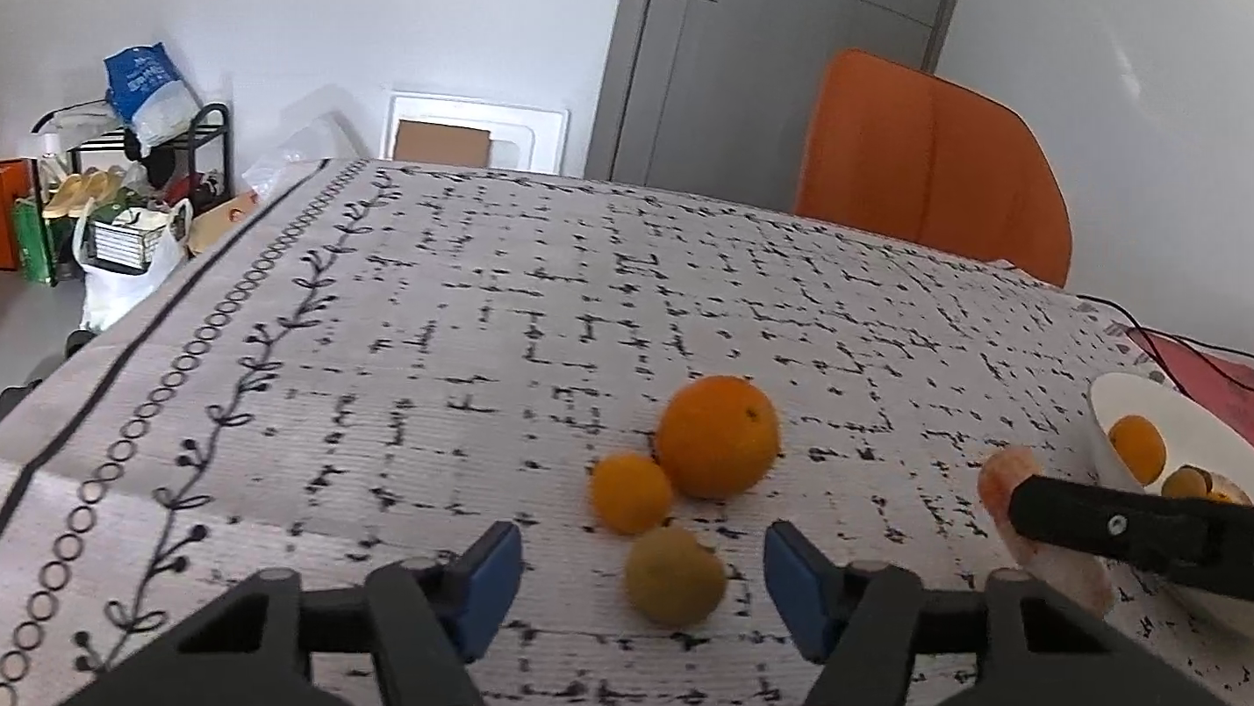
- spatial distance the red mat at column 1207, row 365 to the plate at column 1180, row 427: 409mm
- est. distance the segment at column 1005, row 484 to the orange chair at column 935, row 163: 740mm
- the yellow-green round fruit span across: 28mm
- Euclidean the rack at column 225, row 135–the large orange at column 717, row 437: 1790mm
